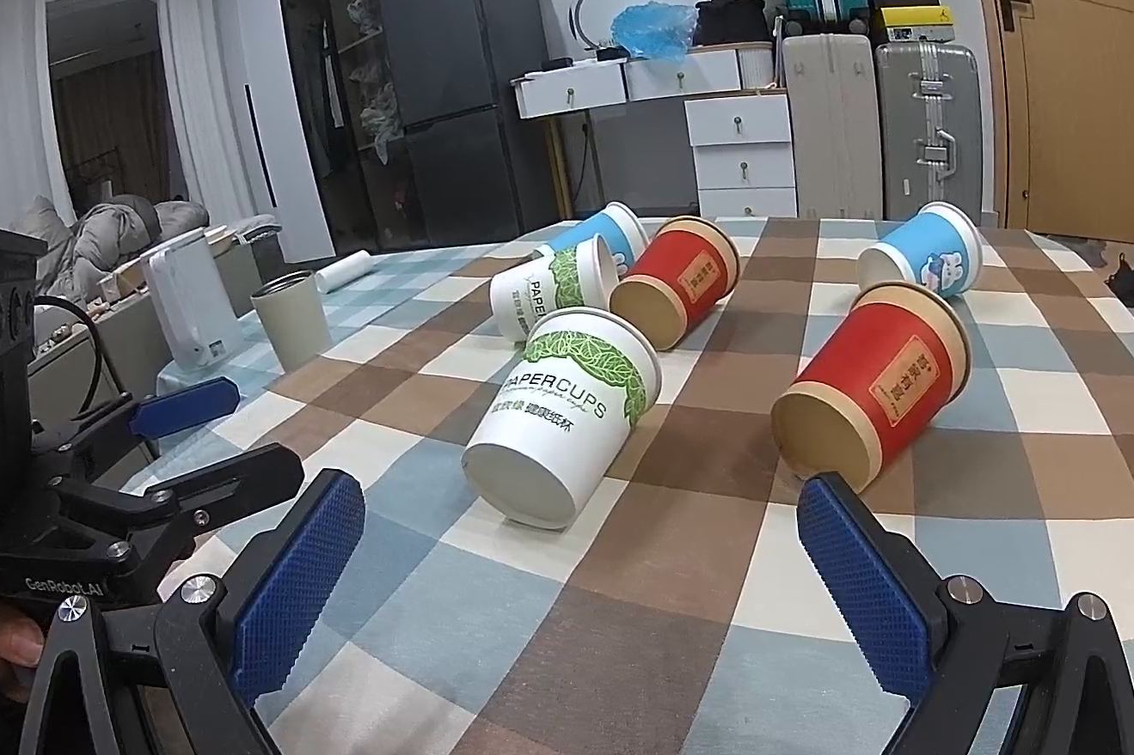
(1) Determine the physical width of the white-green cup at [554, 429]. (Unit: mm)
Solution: 56 mm
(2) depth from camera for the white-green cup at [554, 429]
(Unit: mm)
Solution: 195 mm
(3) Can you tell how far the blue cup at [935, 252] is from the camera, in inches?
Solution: 12.1 in
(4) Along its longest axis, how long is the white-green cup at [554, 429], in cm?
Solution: 9.9 cm
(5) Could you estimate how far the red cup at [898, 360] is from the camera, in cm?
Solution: 18.9 cm
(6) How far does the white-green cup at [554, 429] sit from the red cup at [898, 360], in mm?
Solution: 143 mm
